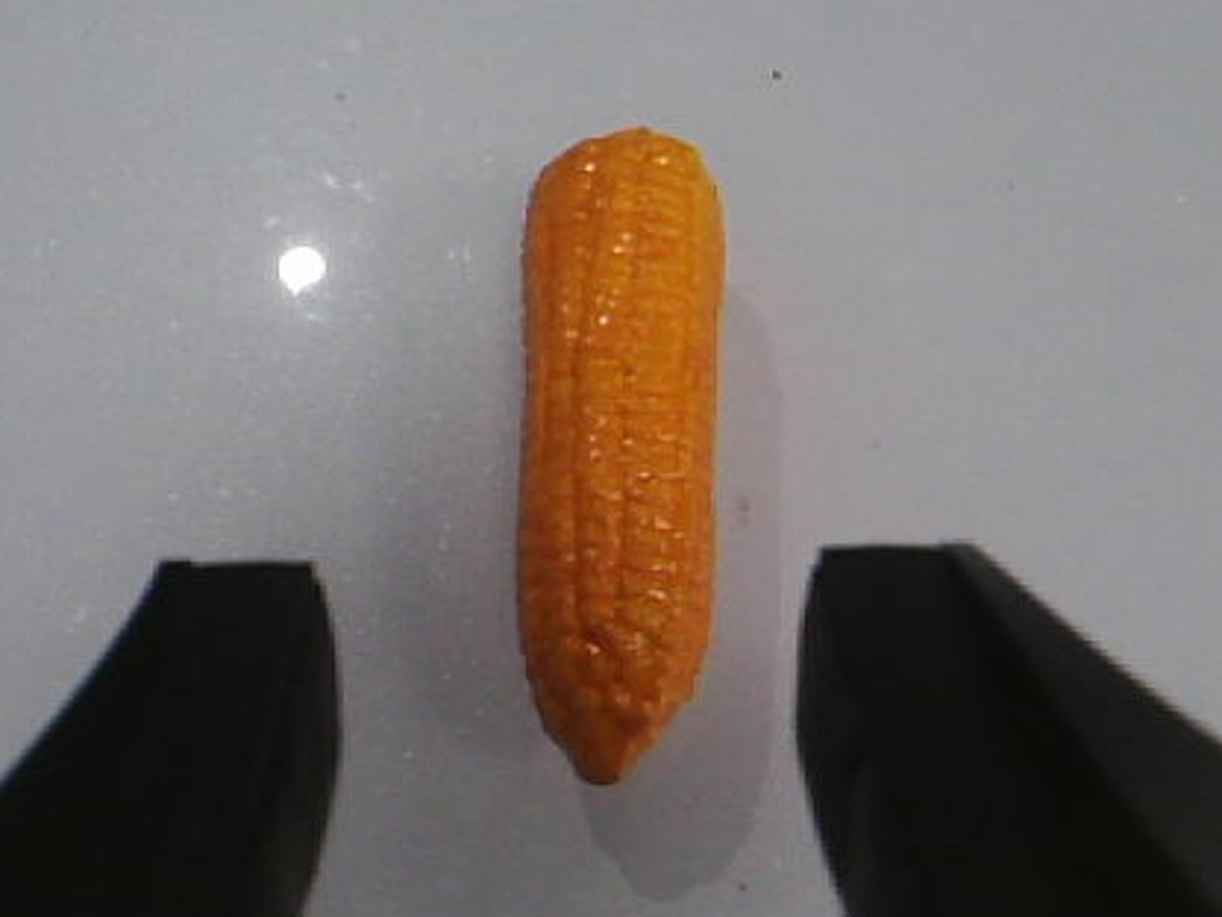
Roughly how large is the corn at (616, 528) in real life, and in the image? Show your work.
Real span ≈ 12.7 cm
Opposite edges: (610, 780), (628, 131)
Span in pixels = sqrt((628 - 610)^2 + (780 - 131)^2) = 649 px
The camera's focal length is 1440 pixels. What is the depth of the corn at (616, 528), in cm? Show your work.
Depth = focal length * real span / span in pixels = 1440 * 12.7 / 649 = 28.2 cm
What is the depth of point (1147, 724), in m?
0.087
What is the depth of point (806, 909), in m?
0.273
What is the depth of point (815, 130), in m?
0.360
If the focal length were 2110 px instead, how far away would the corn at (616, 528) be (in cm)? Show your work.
Depth = focal length * real span / span in pixels = 2110 * 12.7 / 649 = 41.3 cm
